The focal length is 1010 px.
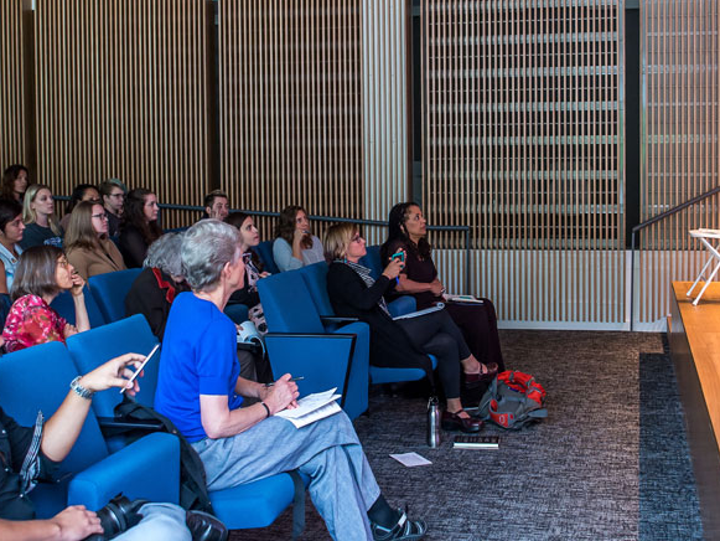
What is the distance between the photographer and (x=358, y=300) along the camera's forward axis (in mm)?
6184

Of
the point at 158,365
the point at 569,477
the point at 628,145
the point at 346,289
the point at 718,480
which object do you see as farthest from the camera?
the point at 628,145

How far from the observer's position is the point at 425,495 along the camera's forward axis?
496cm

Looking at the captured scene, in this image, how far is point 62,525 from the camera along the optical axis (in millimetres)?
2608

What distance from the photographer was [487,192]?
394 inches

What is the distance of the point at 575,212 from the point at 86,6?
18.0 feet

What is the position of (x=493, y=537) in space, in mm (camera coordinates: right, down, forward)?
(580, 1154, 4382)

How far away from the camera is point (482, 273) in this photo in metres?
10.1

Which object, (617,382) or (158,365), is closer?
(158,365)

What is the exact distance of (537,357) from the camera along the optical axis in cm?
844

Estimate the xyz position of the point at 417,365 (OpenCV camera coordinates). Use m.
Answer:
(0.35, 0.57, 6.10)

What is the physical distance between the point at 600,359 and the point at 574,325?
5.33ft

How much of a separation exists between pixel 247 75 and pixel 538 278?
3.61 meters

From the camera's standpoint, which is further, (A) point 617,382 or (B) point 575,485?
(A) point 617,382

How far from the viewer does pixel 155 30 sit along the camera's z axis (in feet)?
34.3

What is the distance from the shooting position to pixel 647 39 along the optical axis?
9.58 metres

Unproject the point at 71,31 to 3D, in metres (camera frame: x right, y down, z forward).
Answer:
(-3.02, -2.50, 10.68)

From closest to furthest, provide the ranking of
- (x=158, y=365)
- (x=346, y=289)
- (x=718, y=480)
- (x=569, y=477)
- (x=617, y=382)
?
(x=718, y=480) → (x=158, y=365) → (x=569, y=477) → (x=346, y=289) → (x=617, y=382)

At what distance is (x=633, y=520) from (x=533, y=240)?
5603 millimetres

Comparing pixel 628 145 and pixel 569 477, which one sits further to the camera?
pixel 628 145

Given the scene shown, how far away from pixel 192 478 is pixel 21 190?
675 centimetres

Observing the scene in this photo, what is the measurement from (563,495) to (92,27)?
7729mm

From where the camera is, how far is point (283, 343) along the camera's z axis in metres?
5.58
